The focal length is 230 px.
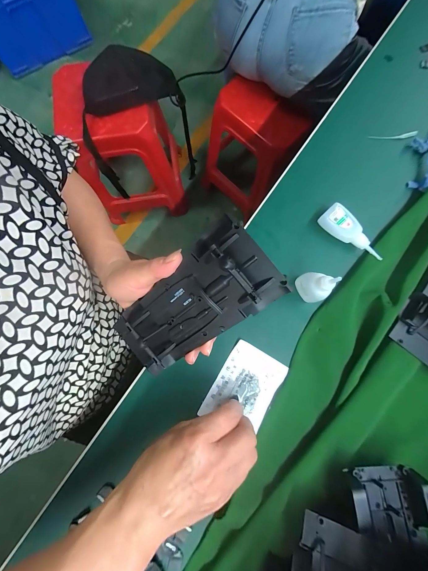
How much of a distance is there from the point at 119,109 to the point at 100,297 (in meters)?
0.599

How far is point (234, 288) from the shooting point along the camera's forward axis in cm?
17.9

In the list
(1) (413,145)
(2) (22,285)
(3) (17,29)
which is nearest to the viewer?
(2) (22,285)

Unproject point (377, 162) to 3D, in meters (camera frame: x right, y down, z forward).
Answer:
(0.252, -0.191, 0.341)

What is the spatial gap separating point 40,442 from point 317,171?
0.514 metres

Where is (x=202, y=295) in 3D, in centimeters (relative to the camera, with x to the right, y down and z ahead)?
(-0.9, 0.7, 19.2)

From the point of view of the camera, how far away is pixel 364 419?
0.857 feet

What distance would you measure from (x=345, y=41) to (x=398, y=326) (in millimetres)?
578

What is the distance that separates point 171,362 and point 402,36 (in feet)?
1.897

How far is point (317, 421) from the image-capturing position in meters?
0.271

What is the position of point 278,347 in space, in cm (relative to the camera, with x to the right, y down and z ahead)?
(8.2, 7.8, 29.9)

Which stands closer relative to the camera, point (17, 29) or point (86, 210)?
point (86, 210)

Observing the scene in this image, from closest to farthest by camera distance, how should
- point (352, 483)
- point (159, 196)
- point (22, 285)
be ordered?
point (22, 285), point (352, 483), point (159, 196)

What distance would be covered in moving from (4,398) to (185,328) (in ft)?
0.476

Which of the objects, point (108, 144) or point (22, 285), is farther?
point (108, 144)

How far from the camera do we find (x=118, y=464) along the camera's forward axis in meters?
0.277

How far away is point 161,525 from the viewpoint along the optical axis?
0.619 feet

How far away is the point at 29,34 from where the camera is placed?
1.125m

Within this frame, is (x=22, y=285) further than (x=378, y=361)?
No

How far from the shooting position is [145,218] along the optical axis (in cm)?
103.0

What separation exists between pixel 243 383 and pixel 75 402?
8.15 inches

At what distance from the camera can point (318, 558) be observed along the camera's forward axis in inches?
8.60

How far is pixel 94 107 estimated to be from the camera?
61.5 centimetres
